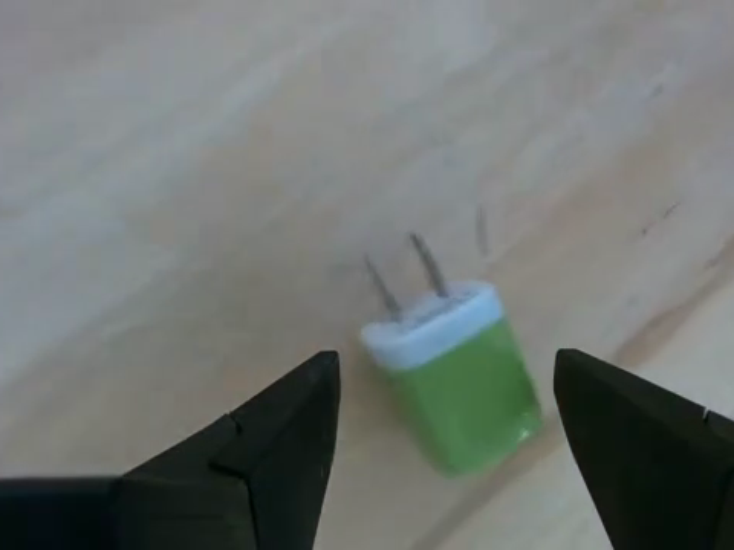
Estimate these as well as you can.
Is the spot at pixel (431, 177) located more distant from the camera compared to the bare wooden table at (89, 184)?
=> Yep
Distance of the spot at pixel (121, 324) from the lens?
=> About 5 inches
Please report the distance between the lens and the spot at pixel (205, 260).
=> About 5 inches
